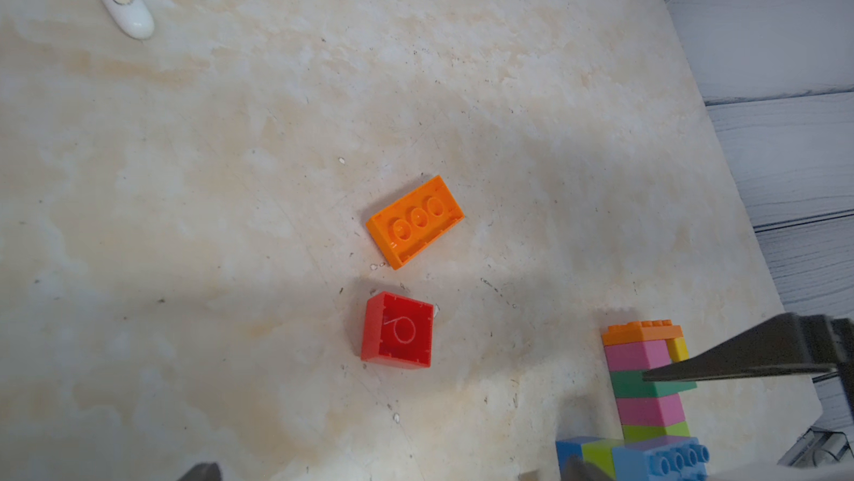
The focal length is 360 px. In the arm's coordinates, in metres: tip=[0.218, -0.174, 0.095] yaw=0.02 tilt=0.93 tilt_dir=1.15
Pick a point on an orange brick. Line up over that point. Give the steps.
Orange brick: at (414, 221)
Spot straight below the gripper: (292, 446)
Error right in the image ≈ 0.060 m
Error up in the image ≈ 0.115 m
Image right, in the arm's axes = (cos(yaw), sin(yaw)) = (cos(0.02), sin(0.02)) = (1.000, 0.020)
Image up, in the arm's axes = (-sin(yaw), cos(yaw)) = (-0.020, 1.000)
Move = error right × image right + error up × image up = 0.060 × (1.000, 0.020) + 0.115 × (-0.020, 1.000) = (0.058, 0.116) m
Target = tip + move = (0.218, -0.174) + (0.058, 0.116) = (0.276, -0.058) m
Length of the move = √(0.058² + 0.116²) = 0.130 m
Lined up before moving (within 0.02 m)? 0.130 ≥ 0.02, so no
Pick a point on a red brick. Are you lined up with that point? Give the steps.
Red brick: at (396, 339)
Spot straight below the gripper: (292, 446)
Error right in the image ≈ 0.042 m
Error up in the image ≈ 0.045 m
Image right, in the arm's axes = (cos(yaw), sin(yaw)) = (cos(0.02), sin(0.02)) = (1.000, 0.020)
Image up, in the arm's axes = (-sin(yaw), cos(yaw)) = (-0.020, 1.000)
Move = error right × image right + error up × image up = 0.042 × (1.000, 0.020) + 0.045 × (-0.020, 1.000) = (0.041, 0.046) m
Target = tip + move = (0.218, -0.174) + (0.041, 0.046) = (0.259, -0.128) m
Length of the move = √(0.041² + 0.046²) = 0.062 m
Lined up (within 0.02 m)? 0.062 ≥ 0.02, so no
